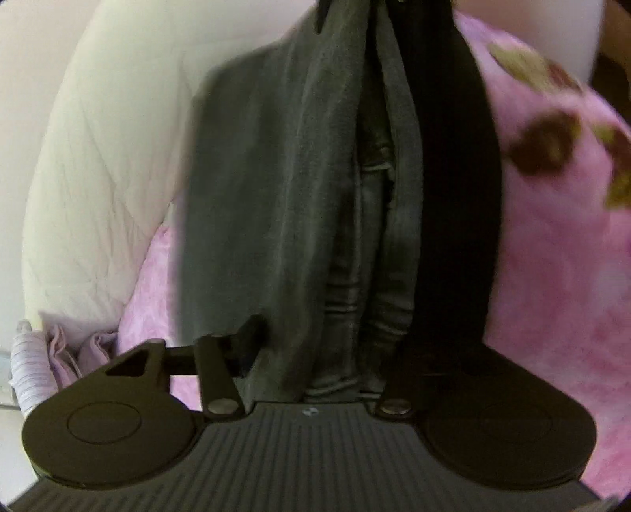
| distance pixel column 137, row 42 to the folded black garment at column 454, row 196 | 39.0 cm |
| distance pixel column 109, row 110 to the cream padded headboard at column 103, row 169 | 8.6 cm |
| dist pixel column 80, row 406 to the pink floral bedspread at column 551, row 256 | 20.2 cm |
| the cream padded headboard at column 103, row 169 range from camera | 32.5 cm |
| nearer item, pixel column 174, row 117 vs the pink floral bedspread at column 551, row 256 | The pink floral bedspread at column 551, row 256 |
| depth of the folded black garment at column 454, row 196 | 14.0 cm |
